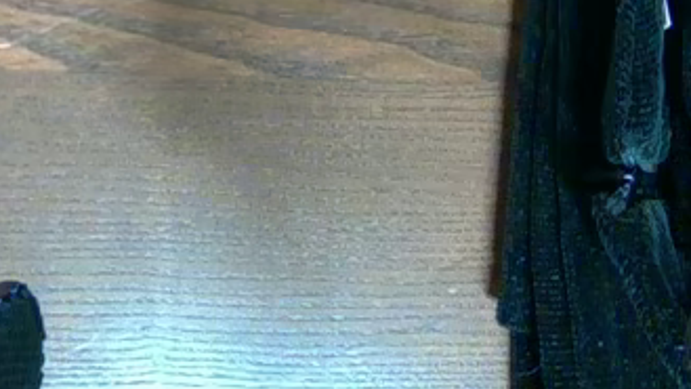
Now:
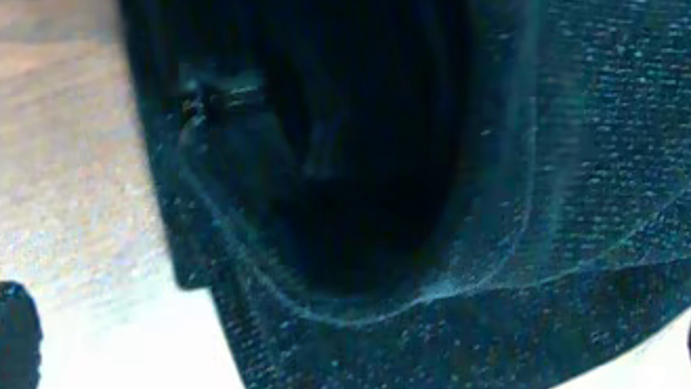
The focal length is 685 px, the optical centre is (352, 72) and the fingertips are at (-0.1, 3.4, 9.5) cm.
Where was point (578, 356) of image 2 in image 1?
out of view
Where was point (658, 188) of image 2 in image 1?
out of view
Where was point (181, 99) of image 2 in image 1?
[617, 168]
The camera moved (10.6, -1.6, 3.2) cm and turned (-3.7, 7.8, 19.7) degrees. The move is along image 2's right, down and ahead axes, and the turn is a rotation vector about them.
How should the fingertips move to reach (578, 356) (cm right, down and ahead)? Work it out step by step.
Same point in image 1: out of view, so can't triangulate
Estimated depth ≈ 27.1 cm
Right of the camera = (x - centre x) × depth / focal length = (578 - 352) × 27.1 / 685 = 8.9 cm
Down from the camera = (y - centre y) × depth / focal length = (356 - 72) × 27.1 / 685 = 11.2 cm
Offset = (right, down, depth) - fingertips = (8.9, 11.2, 27.1) - (-0.1, 3.4, 9.5) = (9.0, 7.8, 17.6) cm
If I closed now, would that point be between the fingertips? no
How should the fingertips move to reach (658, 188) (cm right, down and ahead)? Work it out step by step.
Same point in image 1: out of view, so can't triangulate
Estimated depth ≈ 20.4 cm
Right of the camera = (x - centre x) × depth / focal length = (658 - 352) × 20.4 / 685 = 9.1 cm
Down from the camera = (y - centre y) × depth / focal length = (188 - 72) × 20.4 / 685 = 3.5 cm
Offset = (right, down, depth) - fingertips = (9.1, 3.5, 20.4) - (-0.1, 3.4, 9.5) = (9.2, 0.1, 10.9) cm
If I closed now, would that point be between the fingertips? no
